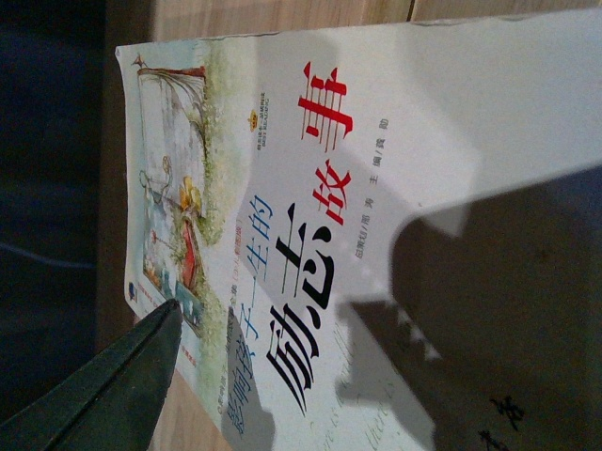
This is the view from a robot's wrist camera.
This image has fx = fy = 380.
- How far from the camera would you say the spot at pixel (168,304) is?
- Close to 9.5 cm.
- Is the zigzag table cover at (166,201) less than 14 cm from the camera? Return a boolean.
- I can't spot any zigzag table cover.
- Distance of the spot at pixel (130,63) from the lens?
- It's 17.8 cm away.
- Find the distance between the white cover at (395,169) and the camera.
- It's about 7.3 cm away.
